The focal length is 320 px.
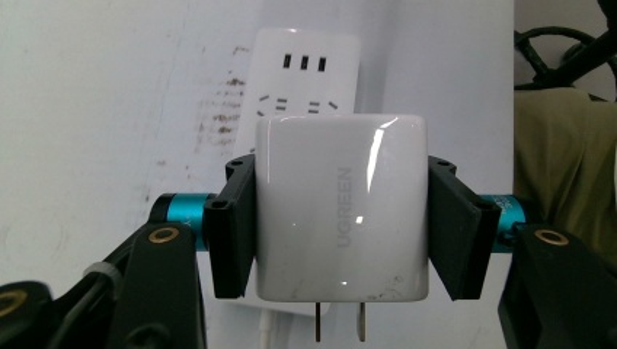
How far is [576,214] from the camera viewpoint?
35.7 cm

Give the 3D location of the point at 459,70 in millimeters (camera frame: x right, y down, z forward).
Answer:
(131, -90, 273)

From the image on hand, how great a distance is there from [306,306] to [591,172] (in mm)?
363

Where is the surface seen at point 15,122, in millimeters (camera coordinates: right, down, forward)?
(-269, -47, 287)

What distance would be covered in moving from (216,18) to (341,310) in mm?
282

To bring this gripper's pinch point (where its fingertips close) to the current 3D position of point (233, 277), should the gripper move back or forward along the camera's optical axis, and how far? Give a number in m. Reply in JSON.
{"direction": "back", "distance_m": 0.038}

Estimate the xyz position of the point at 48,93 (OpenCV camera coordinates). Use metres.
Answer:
(-0.242, -0.075, 0.292)

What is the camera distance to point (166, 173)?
0.880 feet

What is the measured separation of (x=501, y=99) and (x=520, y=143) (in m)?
0.139

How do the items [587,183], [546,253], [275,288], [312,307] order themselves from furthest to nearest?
[587,183] → [312,307] → [275,288] → [546,253]

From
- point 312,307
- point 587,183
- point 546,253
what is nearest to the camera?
point 546,253

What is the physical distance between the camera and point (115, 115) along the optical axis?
11.13 inches

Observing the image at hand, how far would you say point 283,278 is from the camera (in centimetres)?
8.8

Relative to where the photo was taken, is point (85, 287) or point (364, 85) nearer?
point (85, 287)

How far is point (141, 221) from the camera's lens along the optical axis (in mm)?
260

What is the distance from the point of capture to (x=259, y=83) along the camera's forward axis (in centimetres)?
25.0

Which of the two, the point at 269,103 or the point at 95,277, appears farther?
the point at 269,103

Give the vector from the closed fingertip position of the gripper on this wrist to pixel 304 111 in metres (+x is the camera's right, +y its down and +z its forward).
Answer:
(-0.013, -0.056, 0.129)

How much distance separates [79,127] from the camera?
28.3cm

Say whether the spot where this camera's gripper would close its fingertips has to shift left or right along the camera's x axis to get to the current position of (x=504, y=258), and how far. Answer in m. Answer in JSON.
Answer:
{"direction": "right", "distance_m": 0.138}

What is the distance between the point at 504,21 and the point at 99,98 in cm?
37.3

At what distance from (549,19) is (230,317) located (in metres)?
1.279

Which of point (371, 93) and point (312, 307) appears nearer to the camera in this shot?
point (312, 307)

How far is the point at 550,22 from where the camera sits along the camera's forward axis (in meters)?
1.000

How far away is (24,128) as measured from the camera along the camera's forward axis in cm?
28.5

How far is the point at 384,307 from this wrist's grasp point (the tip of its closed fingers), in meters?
0.160

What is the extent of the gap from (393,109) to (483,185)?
0.311 feet
